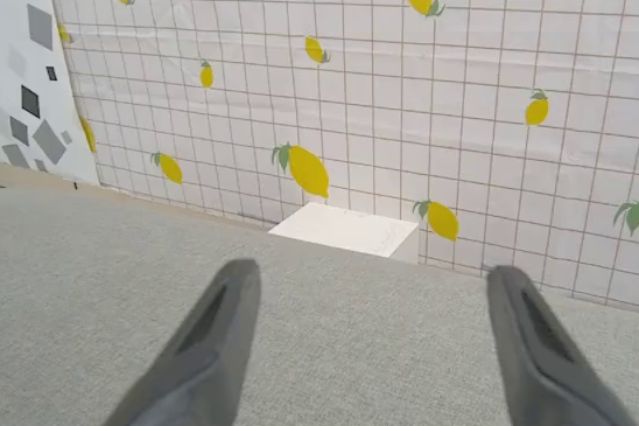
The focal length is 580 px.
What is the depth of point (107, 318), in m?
0.361
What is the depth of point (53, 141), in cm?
131.3
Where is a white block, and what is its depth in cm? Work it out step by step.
Location: (329, 225)
Opposite edges: (288, 217), (417, 243)
Size in pixels = √((417 − 288)² + (243 − 217)²) = 132 px
Real size ≈ 23.0 cm
Distance from the camera = focal length × real size ÷ size in pixels = 580 × 23.0 ÷ 132 = 101.1 cm
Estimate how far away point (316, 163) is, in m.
1.009
